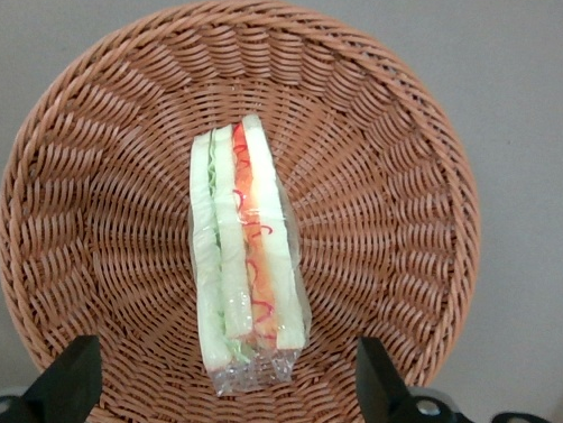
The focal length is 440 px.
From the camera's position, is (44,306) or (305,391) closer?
(44,306)

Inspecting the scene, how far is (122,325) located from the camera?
1.015 ft

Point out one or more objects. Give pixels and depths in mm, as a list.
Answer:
- wrapped sandwich [245, 255]: 212 mm

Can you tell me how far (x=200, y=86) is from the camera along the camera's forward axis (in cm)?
29.0

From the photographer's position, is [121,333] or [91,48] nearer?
[91,48]

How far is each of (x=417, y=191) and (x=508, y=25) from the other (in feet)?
0.45

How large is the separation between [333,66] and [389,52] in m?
0.03

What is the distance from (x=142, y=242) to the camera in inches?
11.81

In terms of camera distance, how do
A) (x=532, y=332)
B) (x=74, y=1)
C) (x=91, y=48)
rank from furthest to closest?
(x=532, y=332) → (x=74, y=1) → (x=91, y=48)

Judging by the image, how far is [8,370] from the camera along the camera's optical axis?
1.058ft

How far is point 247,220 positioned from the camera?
0.732ft

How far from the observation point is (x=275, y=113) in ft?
0.95

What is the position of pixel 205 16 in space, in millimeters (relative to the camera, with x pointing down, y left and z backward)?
(-109, 42, -240)

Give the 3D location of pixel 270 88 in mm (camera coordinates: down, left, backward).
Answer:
(-83, 7, -291)

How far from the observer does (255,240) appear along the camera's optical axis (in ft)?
0.71

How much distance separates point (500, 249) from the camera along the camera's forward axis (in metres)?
0.33

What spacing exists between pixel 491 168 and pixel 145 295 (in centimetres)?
26.5

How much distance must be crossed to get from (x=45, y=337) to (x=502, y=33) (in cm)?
36.8
